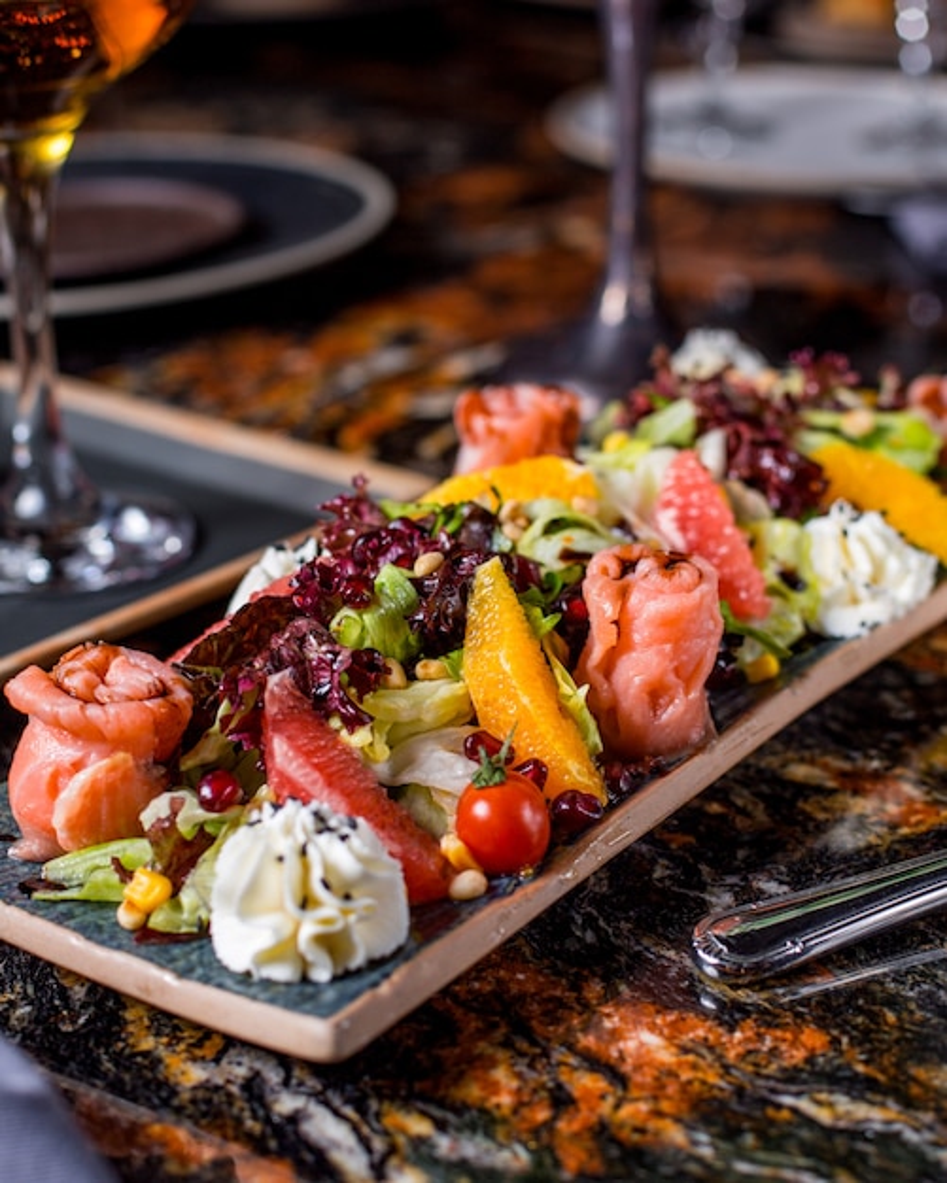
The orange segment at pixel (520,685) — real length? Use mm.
about 67 millimetres

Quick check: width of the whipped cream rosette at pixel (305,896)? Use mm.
about 44 millimetres

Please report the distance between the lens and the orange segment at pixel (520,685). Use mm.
about 673 millimetres

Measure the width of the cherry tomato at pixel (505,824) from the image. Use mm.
about 22 millimetres

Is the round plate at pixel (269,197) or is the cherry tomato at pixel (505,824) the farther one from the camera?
the round plate

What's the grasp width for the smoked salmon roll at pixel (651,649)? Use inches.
about 1.4 inches

